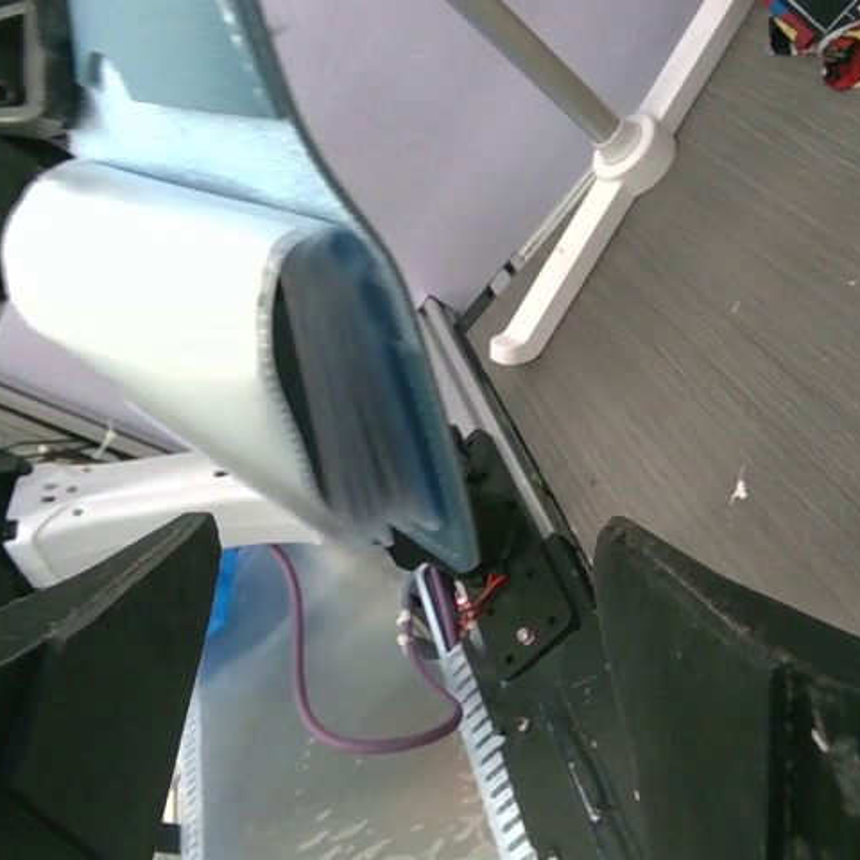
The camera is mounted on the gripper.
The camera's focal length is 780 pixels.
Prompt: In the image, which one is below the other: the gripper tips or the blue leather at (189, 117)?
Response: In the image, the gripper tips are below the blue leather at (189, 117).

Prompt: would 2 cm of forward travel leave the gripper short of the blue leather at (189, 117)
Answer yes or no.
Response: Yes

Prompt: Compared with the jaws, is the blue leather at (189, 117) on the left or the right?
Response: Left, as far as I can tell.

